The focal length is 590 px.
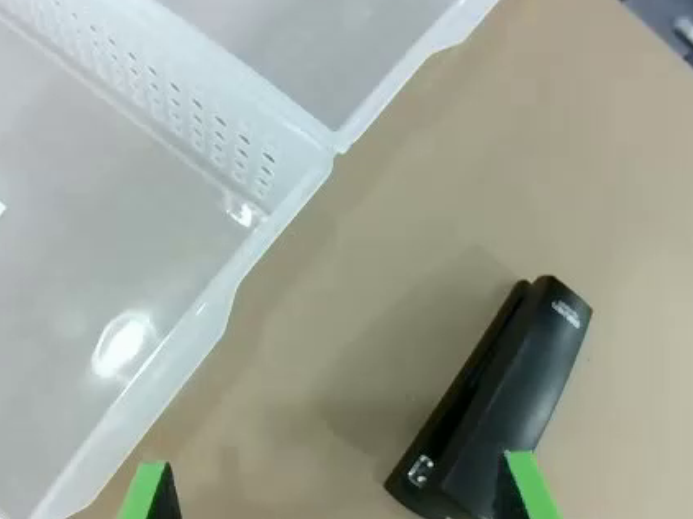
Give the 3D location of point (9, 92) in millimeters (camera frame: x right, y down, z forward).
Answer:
(-166, -85, 256)

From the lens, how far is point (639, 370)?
289mm

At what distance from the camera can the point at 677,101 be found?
1.100ft

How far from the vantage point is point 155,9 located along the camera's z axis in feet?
0.651

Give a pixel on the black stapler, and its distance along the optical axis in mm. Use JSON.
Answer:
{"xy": [500, 396], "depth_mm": 226}

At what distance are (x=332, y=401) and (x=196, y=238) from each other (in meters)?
0.094

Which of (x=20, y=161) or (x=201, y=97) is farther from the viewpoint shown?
(x=20, y=161)

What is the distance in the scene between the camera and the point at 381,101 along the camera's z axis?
0.211 metres

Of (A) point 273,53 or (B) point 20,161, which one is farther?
(A) point 273,53

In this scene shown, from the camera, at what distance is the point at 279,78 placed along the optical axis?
0.282 metres

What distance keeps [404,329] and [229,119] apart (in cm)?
12.2

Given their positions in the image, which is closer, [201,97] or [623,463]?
[201,97]

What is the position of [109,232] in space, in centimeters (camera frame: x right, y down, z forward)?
(-10.5, -1.3, 25.2)

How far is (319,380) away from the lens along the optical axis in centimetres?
25.8

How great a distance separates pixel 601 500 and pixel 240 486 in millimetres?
181

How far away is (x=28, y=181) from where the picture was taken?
0.249m

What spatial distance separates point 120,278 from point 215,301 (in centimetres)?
8.7

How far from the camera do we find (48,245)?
0.806 feet
